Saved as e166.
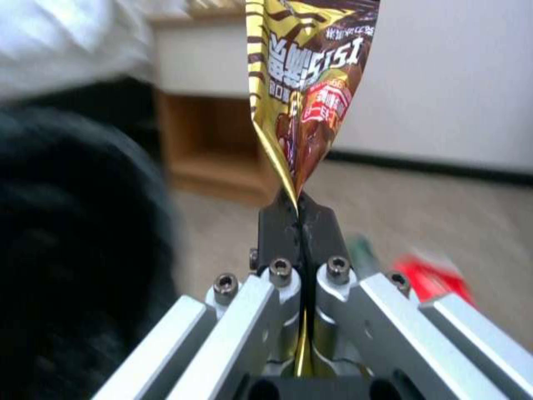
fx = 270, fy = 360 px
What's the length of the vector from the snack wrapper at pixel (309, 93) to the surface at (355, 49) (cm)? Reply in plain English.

The surface at (355, 49) lies at a distance from the snack wrapper at pixel (309, 93) of about 2.9 cm.

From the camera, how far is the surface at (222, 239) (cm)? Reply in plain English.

The surface at (222, 239) lies at roughly 75.0 cm from the camera.

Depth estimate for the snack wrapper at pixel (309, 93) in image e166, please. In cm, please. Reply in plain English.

The snack wrapper at pixel (309, 93) in image e166 sits 13.6 cm from the camera.

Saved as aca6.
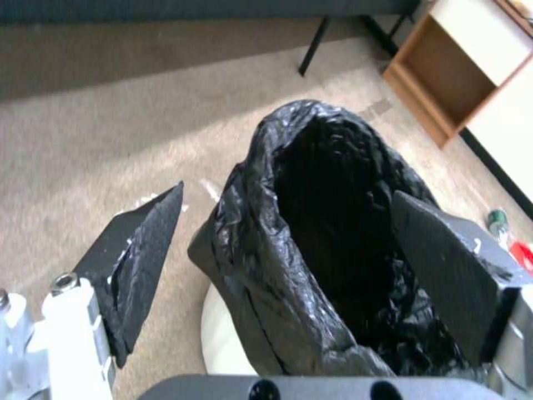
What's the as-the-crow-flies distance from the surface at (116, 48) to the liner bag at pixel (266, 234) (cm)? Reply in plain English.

The 3D distance between the surface at (116, 48) and the liner bag at pixel (266, 234) comes to 57.1 cm.

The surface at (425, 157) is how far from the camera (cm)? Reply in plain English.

The image puts the surface at (425, 157) at a depth of 114.6 cm.

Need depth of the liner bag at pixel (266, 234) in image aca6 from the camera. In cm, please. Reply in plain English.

The liner bag at pixel (266, 234) in image aca6 appears at a camera distance of 18.5 cm.

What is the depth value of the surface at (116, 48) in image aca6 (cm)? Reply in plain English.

The image puts the surface at (116, 48) in image aca6 at a depth of 57.6 cm.

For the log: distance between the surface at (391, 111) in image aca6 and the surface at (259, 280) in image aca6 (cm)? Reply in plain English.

distance from the surface at (391, 111) in image aca6 to the surface at (259, 280) in image aca6 is roughly 119.5 cm

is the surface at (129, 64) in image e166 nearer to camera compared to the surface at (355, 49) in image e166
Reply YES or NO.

NO.

